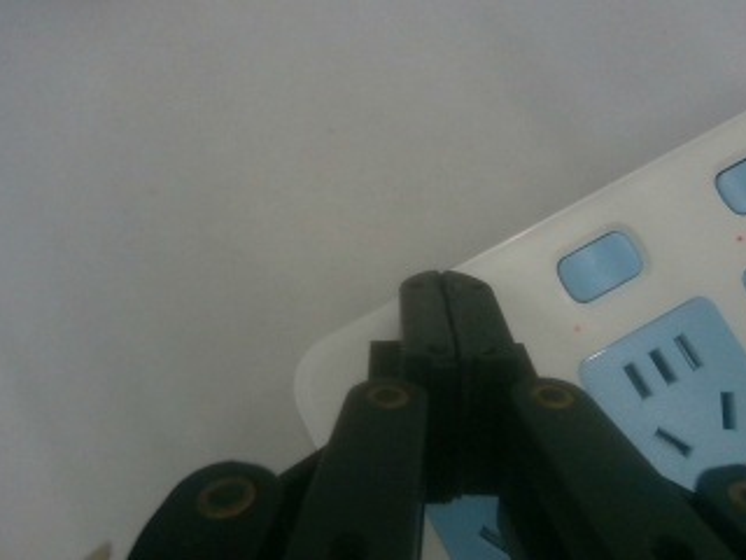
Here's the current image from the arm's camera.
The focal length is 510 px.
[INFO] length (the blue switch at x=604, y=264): 18 millimetres
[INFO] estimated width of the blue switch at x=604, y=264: 11 millimetres
